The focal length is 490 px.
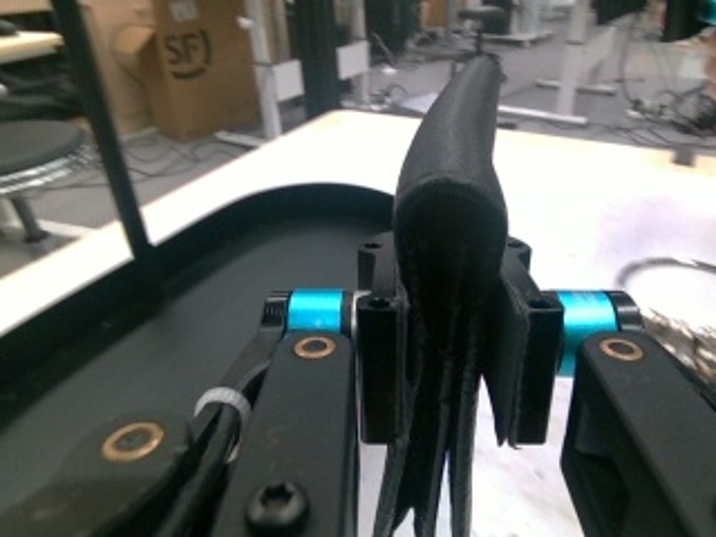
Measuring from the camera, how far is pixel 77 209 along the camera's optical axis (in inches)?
74.78

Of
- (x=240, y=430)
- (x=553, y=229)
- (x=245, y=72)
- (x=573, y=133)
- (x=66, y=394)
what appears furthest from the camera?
(x=245, y=72)

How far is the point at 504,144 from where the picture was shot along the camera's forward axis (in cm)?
51.8

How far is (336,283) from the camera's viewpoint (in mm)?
319

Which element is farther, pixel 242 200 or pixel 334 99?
pixel 334 99

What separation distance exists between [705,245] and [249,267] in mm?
326

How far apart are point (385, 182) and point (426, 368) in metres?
0.377

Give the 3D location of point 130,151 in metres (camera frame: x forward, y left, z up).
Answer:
(2.405, 1.080, 0.562)

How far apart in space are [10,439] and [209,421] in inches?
8.88

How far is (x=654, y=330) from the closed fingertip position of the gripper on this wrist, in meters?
0.194

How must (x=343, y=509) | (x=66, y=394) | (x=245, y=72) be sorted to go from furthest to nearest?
(x=245, y=72) > (x=66, y=394) > (x=343, y=509)

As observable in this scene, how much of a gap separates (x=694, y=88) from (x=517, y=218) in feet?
10.268

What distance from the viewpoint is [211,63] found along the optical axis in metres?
2.407

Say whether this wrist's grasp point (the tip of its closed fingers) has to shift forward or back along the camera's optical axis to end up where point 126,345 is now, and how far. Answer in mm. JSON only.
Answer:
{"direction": "forward", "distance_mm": 169}

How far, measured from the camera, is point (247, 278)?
0.329 metres

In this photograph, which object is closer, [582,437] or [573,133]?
[582,437]

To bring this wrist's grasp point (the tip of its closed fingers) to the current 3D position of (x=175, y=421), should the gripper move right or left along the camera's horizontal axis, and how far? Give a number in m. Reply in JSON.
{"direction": "left", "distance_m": 0.041}

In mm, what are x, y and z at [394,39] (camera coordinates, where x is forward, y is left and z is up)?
(3987, -310, 1895)

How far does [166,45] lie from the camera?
2.244m

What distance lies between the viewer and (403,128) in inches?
23.90

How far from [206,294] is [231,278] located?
20 mm

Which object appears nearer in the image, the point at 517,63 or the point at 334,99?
the point at 334,99

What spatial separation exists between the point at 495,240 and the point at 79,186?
7.680 ft

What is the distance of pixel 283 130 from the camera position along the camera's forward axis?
7.731 ft

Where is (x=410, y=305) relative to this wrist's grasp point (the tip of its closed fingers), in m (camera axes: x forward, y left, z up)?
(-0.028, 0.009, 0.001)

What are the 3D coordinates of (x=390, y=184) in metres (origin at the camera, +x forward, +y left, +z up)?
(0.448, -0.031, 0.077)

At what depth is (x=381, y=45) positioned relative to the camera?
12.470 ft
